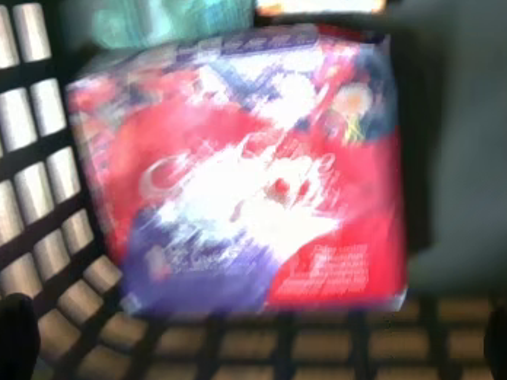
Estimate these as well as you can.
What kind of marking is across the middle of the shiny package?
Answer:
Large curly white lettering
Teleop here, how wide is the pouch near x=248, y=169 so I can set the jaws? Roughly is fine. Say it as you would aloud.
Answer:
One hundred thirty-one millimetres.
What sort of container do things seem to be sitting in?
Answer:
A dark basket or crate with slotted sides
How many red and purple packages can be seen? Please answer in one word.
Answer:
One
